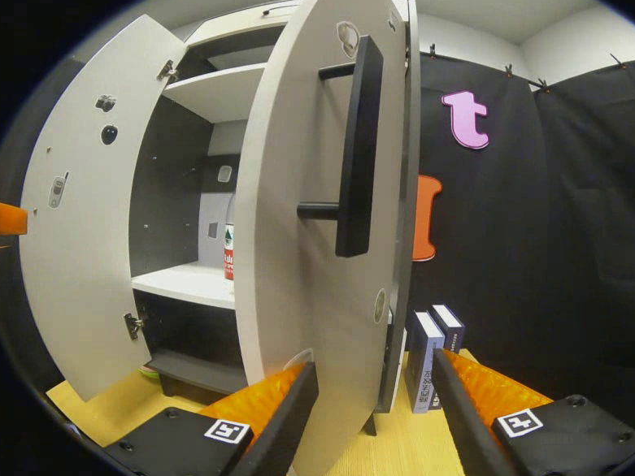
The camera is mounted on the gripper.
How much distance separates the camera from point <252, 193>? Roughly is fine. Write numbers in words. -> one hundred thirteen millimetres
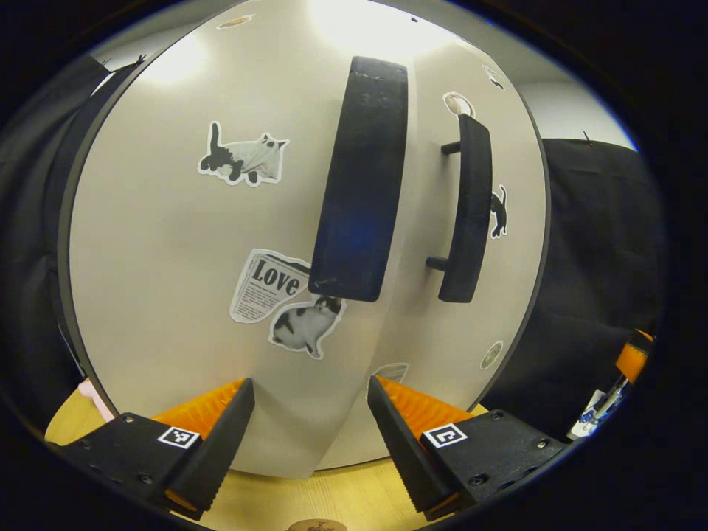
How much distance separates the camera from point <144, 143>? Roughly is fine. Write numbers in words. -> seventy-one millimetres
